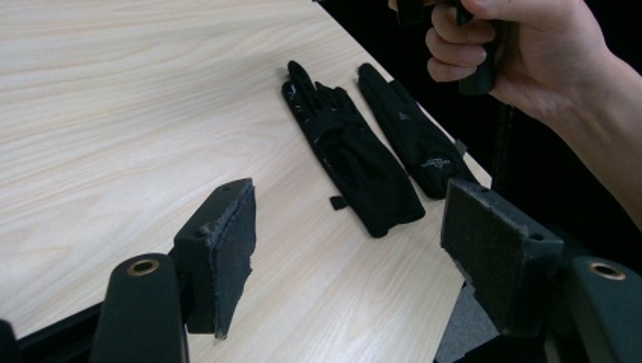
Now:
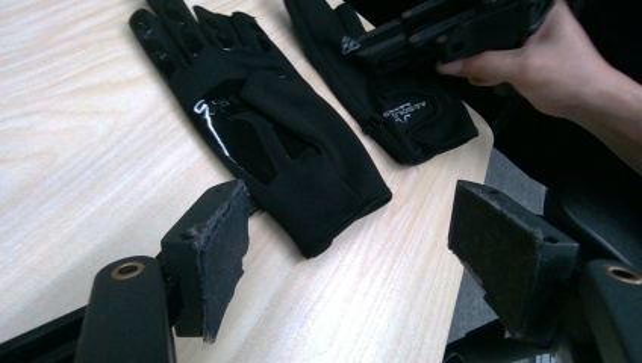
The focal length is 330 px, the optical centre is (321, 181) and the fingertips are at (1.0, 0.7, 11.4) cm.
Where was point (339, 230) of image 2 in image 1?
[393, 224]
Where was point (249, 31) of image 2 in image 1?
[344, 99]
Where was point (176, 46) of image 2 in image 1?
[307, 104]
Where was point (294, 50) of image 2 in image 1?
[368, 113]
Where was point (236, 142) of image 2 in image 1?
[337, 165]
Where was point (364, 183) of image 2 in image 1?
[408, 200]
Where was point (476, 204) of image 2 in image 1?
[466, 203]
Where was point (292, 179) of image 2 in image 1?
[367, 191]
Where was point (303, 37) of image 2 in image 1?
[373, 105]
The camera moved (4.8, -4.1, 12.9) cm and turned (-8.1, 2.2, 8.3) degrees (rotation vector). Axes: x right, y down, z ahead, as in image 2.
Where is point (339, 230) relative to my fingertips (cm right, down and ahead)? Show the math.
In image 1: (393, 224)
Lens distortion: small
Without the rotation = (393, 224) rotated by (8.1, -2.2, -8.3) degrees = (381, 167)
Parallax in y = 167 - 230 = -63 px
Pixels from centre = 167 - 181 = -14 px
Depth = (focal length * move down - pixels from centre * move ahead) / parallax = (330 * (-4.1) - (-14) * 12.9) / (-63) = (-1353 - (-180.6)) / (-63) = -1172.4 / (-63) = 18.6 cm
Right of the camera = (x - centre x) * depth / focal length = (339 - 321) * 18.6 / 330 = 1.0 cm
Down from the camera = (y - centre y) * depth / focal length = (230 - 181) * 18.6 / 330 = 2.8 cm
From the fingertips = (right, down, depth) - fingertips = (1.0, 2.8, 18.6) - (1.0, 0.7, 11.4) = (0.0, 2.1, 7.2) cm
Would the fingertips close on that exact spot? no
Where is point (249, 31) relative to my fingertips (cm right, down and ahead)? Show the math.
In image 1: (344, 99)
Lens distortion: small
Without the rotation = (344, 99) rotated by (8.1, -2.2, -8.3) degrees = (316, 46)
Parallax in x = 316 - 249 = 67 px
Pixels from centre = 316 - 321 = -5 px
Depth = (focal length * move right - pixels from centre * move ahead) / parallax = (330 * 4.8 - (-5) * 12.9) / 67 = (1584 - (-64.5)) / 67 = 1648.5 / 67 = 24.6 cm
Right of the camera ~ -5.4 cm
Down from the camera ~ -11.3 cm
From the fingertips = (right, down, depth) - fingertips = (-5.4, -11.3, 24.6) - (1.0, 0.7, 11.4) = (-6.4, -12.0, 13.2) cm
Would the fingertips close on that exact spot? no
